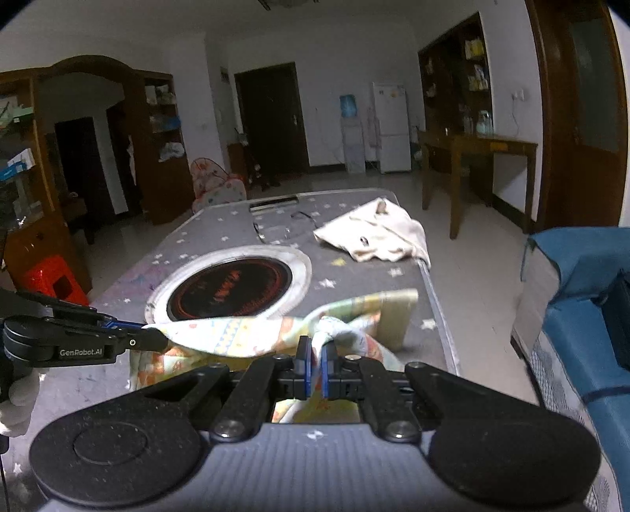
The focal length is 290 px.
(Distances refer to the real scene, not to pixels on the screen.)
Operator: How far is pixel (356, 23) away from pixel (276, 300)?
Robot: Approximately 5.03m.
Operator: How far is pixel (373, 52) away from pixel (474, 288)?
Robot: Approximately 4.18m.
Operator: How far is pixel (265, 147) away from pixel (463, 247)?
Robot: Approximately 3.78m.
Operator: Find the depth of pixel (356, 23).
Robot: I'd estimate 3.38m.
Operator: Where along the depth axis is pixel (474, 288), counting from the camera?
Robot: 1.49m, roughly.
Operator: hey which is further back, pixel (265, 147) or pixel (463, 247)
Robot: Pixel (265, 147) is further away.
